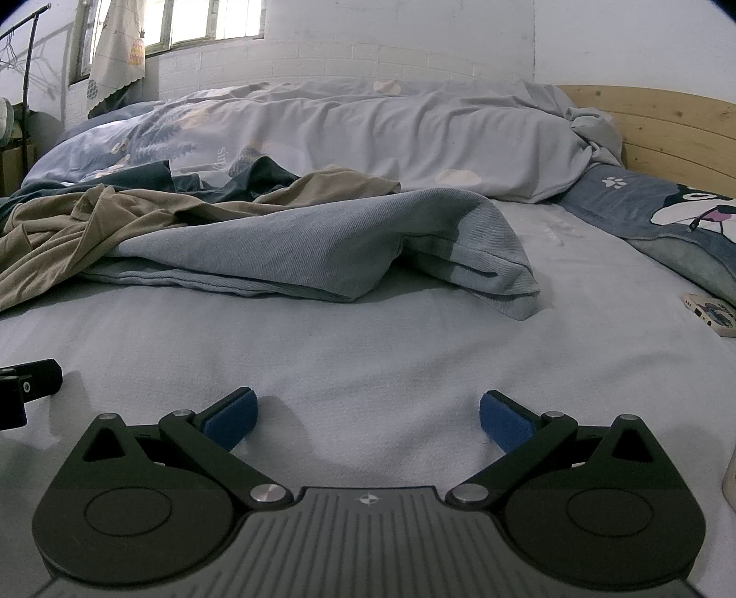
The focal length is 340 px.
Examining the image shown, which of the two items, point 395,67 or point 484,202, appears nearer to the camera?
point 484,202

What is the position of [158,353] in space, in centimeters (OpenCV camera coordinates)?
(-11.9, 2.4, 16.9)

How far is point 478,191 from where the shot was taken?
0.641 meters

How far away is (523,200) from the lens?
2.206 ft

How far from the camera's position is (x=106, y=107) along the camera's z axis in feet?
2.847

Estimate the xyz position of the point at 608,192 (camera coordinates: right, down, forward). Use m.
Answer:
(0.509, -0.252, 0.568)

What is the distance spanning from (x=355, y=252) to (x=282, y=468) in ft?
0.442

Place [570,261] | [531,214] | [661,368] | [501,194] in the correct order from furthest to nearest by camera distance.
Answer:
[501,194]
[531,214]
[570,261]
[661,368]

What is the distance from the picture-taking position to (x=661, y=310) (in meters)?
0.251

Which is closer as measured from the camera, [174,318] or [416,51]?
[174,318]

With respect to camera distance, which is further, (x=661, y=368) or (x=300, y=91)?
(x=300, y=91)

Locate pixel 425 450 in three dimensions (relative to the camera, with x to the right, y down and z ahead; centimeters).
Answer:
(2.4, 5.7, 13.2)

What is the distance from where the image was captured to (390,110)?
773mm

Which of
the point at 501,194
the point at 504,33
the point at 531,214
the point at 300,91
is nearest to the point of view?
the point at 531,214

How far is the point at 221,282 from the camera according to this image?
22.1 cm

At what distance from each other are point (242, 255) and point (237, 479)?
0.173 m

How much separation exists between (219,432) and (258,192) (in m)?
0.376

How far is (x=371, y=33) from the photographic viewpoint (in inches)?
39.53

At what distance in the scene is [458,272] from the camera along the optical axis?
24.2cm

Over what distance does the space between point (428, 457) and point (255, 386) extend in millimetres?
87

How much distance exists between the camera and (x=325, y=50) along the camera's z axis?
40.07 inches

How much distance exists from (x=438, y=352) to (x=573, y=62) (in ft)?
4.540

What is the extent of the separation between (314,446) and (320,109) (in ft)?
2.782
